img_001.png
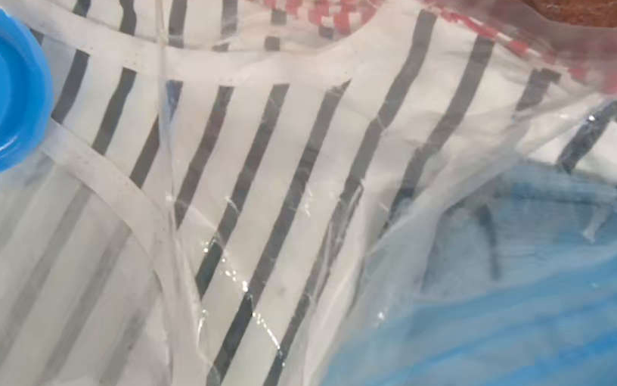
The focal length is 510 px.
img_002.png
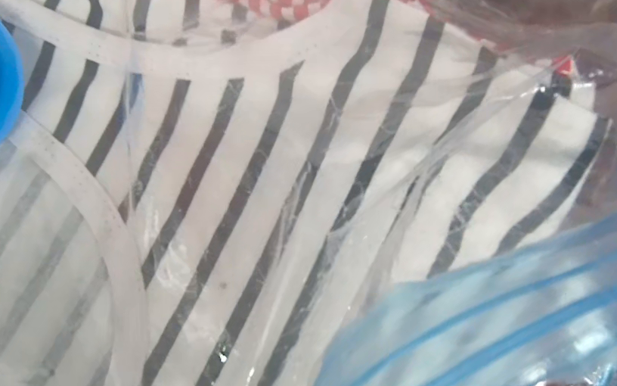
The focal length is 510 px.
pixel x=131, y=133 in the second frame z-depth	17.9 cm
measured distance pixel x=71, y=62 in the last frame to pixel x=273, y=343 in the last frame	11.8 cm
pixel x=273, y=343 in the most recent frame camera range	17.1 cm
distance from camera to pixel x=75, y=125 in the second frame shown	17.7 cm
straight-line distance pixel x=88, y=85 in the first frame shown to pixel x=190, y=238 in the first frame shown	7.2 cm
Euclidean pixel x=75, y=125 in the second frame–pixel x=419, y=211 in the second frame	12.4 cm
